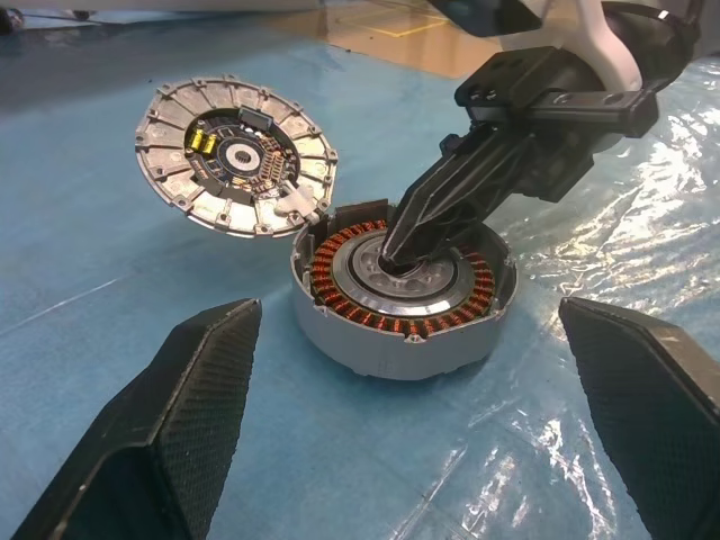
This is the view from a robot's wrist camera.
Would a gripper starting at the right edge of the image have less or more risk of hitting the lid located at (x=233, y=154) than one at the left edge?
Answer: less
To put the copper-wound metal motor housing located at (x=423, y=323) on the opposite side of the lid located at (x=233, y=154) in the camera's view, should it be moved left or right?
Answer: left
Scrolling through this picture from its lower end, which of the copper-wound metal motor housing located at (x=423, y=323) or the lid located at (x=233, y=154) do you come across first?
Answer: the copper-wound metal motor housing
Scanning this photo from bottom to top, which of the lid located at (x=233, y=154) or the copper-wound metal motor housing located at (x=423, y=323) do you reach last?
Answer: the lid
